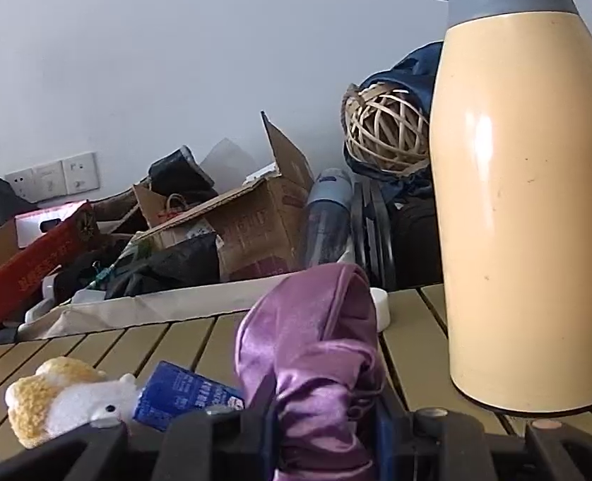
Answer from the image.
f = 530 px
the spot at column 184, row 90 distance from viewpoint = 115cm
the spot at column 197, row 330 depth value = 60cm
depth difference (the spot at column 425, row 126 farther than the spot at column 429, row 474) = 89cm
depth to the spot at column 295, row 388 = 12cm
